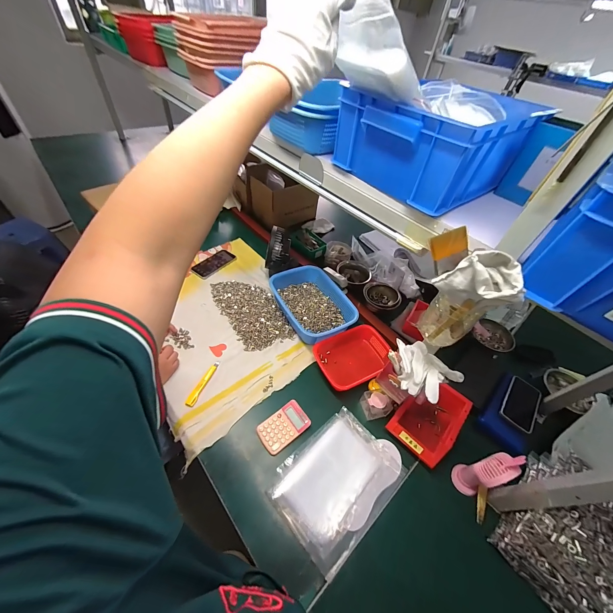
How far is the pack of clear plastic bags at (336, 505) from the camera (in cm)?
57.1
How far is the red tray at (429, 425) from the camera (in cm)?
64.6
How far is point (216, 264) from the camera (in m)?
1.015
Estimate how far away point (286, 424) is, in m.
0.620
